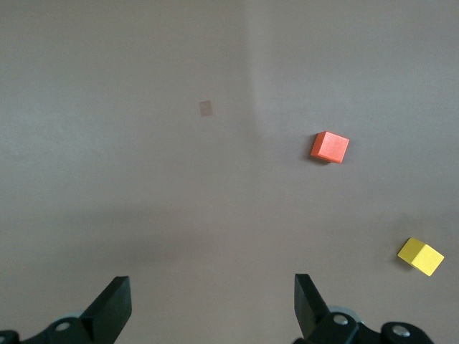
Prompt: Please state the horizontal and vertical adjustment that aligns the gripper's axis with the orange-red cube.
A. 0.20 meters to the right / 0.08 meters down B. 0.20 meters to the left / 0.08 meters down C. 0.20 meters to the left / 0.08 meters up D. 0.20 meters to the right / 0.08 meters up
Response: D

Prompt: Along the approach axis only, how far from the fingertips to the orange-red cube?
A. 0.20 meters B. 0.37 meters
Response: B

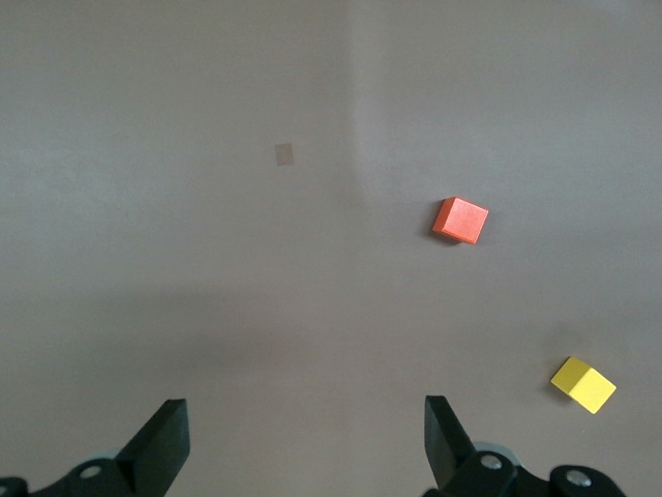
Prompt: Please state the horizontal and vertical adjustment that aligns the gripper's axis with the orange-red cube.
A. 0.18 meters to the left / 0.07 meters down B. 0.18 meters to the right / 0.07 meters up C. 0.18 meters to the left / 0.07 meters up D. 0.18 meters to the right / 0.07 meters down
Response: B

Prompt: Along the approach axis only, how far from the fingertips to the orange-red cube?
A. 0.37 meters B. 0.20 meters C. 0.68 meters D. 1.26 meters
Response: A

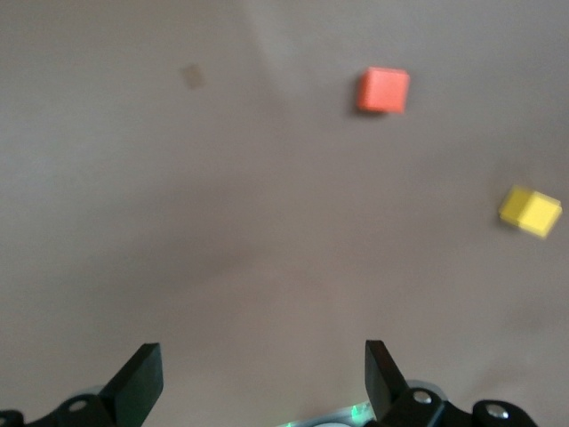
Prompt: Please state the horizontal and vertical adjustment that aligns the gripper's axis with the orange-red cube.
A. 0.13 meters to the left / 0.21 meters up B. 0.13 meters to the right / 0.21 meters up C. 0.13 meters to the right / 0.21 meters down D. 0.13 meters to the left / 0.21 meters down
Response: B

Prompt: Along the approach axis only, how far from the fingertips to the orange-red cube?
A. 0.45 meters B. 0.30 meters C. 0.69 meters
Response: B

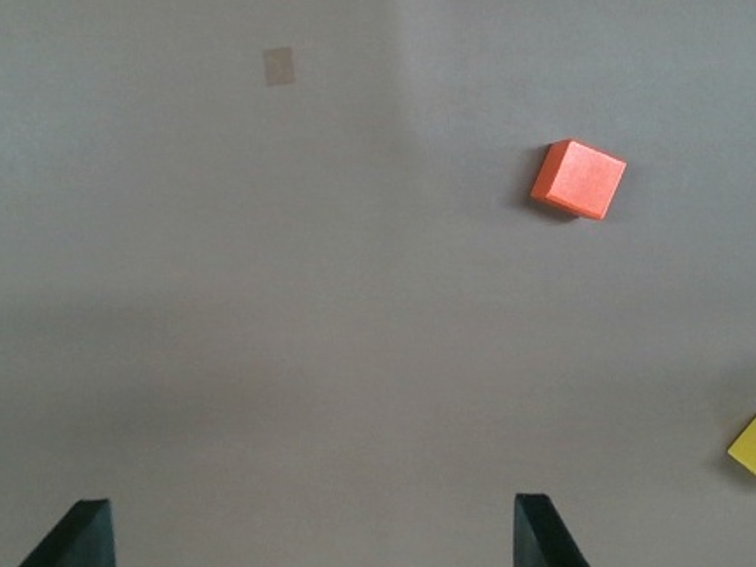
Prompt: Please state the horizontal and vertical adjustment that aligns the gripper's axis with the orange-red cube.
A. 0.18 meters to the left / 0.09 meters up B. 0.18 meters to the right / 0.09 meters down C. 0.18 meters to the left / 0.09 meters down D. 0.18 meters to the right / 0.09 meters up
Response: D

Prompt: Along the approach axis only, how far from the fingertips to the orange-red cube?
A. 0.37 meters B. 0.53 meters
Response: A

